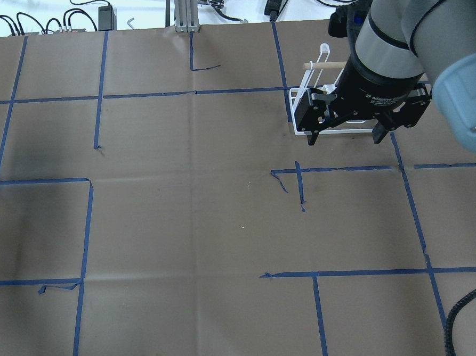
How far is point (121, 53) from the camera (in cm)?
104.8
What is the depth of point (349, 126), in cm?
90.9
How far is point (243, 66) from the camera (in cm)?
100.9
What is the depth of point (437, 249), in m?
0.784
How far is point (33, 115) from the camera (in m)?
0.986
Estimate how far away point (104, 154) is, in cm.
92.3
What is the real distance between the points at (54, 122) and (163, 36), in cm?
39.7
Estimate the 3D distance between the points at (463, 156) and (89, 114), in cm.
91.1
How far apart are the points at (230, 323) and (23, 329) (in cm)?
42.3
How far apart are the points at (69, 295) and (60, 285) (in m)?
0.031
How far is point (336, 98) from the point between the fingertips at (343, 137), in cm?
10.5
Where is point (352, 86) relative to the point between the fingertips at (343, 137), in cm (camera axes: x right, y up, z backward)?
-4.6, 4.0, 13.3
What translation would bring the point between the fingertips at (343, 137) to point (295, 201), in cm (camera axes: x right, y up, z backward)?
1.9, -11.0, -30.2
